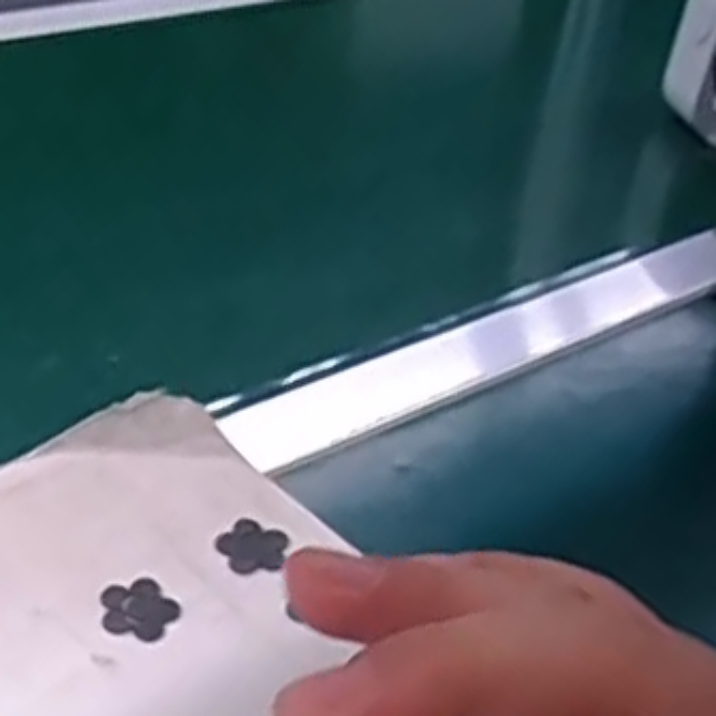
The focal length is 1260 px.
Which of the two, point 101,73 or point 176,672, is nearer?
point 176,672

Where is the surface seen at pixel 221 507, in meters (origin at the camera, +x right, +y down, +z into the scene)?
(-0.051, 0.056, 0.461)

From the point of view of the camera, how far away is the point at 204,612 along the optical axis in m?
0.420

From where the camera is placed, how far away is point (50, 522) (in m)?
0.440

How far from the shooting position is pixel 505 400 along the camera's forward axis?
21.81 inches

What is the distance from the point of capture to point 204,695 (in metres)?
0.390

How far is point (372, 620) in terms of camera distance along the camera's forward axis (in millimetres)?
167

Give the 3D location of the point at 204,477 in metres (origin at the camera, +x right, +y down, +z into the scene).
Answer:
(-0.058, 0.046, 0.472)

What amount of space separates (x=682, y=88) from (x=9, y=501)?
59.4 centimetres

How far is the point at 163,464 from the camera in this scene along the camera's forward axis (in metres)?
0.475

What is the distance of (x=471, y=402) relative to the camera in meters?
0.547

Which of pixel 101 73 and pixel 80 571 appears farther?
pixel 101 73

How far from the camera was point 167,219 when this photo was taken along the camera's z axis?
1164mm

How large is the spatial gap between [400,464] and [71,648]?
0.167 m

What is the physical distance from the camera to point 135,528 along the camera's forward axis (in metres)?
0.446

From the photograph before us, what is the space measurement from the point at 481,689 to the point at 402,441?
1.212 feet

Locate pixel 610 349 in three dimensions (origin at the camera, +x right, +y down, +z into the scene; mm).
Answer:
(120, -3, 613)

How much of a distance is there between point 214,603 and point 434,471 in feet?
0.417

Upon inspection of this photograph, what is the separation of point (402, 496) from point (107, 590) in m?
0.135

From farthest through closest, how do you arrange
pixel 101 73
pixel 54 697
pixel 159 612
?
1. pixel 101 73
2. pixel 159 612
3. pixel 54 697

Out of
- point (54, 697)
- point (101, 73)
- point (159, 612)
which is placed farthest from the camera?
point (101, 73)

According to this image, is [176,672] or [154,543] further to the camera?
[154,543]

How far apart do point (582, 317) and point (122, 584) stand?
0.648 metres
